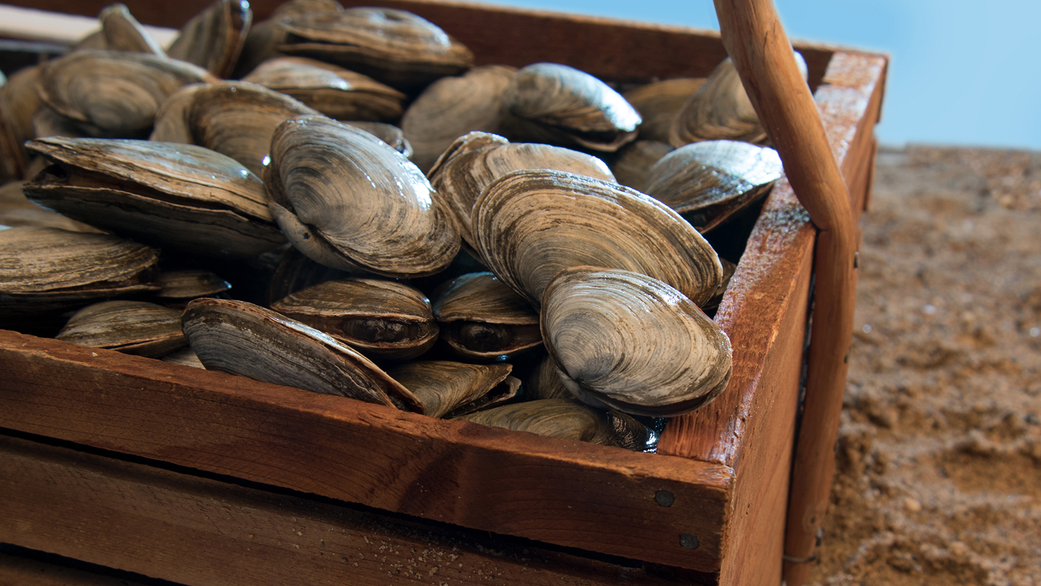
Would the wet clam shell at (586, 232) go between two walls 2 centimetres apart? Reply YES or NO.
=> NO.
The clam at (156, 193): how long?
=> 9 centimetres.
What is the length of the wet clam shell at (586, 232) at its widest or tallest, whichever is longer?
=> 7 centimetres.
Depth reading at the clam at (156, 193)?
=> 31 centimetres.
